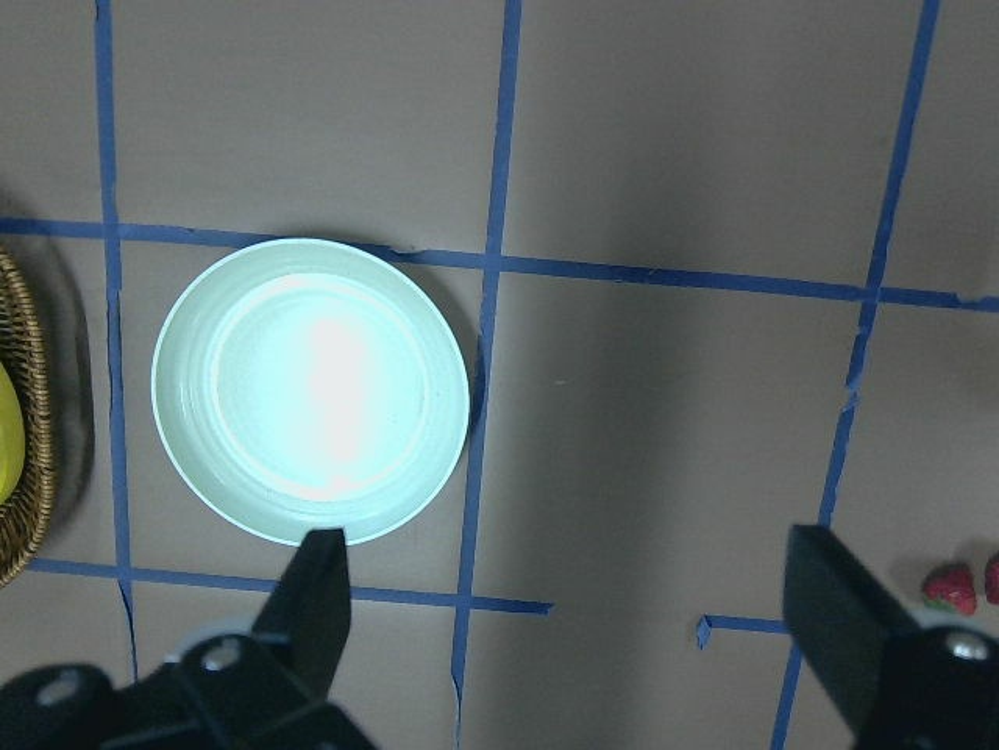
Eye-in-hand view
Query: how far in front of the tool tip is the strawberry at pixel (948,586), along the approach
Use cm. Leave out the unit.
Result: 30.7
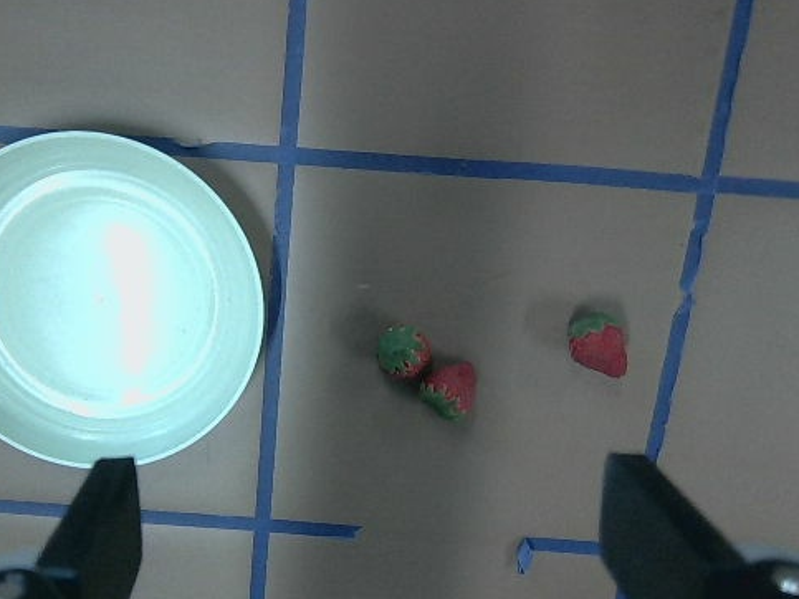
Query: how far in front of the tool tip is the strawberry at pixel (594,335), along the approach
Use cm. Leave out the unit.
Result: 27.2
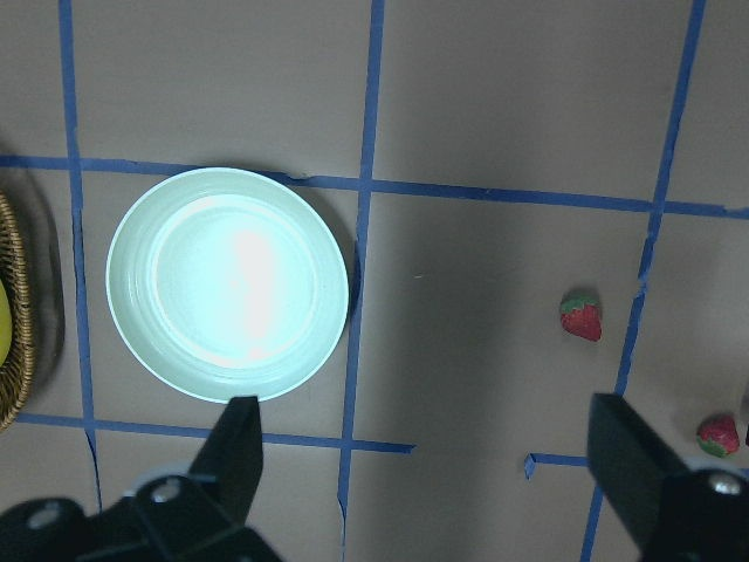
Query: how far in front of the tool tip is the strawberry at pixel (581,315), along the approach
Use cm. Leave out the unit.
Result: 27.7
